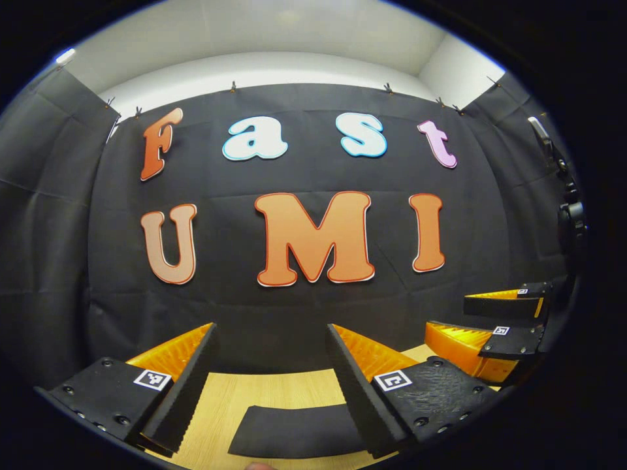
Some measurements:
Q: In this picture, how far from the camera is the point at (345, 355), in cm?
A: 10.2 cm
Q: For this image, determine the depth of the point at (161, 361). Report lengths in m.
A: 0.068 m
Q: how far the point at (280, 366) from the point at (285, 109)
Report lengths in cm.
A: 93.8 cm
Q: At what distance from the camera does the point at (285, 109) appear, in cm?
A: 60.8 cm
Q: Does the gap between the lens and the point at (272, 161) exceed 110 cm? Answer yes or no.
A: no
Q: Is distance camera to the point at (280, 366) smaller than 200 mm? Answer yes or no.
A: no
